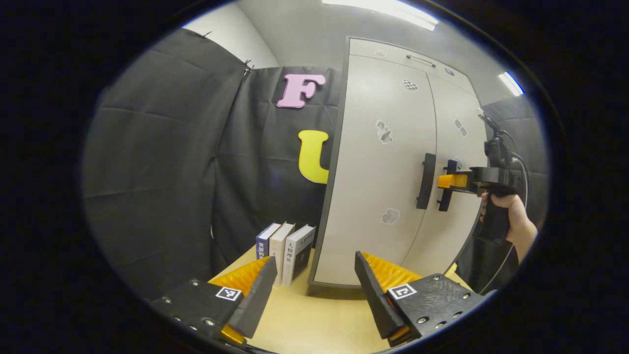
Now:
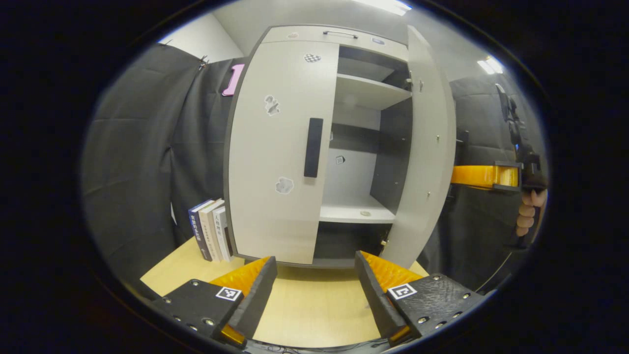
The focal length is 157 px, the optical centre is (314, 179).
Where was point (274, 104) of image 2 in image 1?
[387, 132]
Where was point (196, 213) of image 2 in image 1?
[267, 240]
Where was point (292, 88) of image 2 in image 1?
[400, 116]
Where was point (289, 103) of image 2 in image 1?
[399, 133]
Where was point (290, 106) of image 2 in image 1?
[401, 136]
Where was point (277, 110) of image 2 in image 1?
[390, 139]
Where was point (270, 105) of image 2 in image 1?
[382, 132]
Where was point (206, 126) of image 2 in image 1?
[259, 138]
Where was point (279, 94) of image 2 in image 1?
[389, 120]
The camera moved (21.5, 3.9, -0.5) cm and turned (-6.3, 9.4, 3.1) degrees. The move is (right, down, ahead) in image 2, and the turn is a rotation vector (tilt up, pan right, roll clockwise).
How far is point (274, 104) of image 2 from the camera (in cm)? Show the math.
In image 1: (387, 132)
Lens distortion: too large to triangulate
Depth by eye ≈ 35.6 cm
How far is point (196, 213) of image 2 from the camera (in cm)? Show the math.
In image 1: (267, 240)
Lens distortion: too large to triangulate
Depth by eye ≈ 44.3 cm
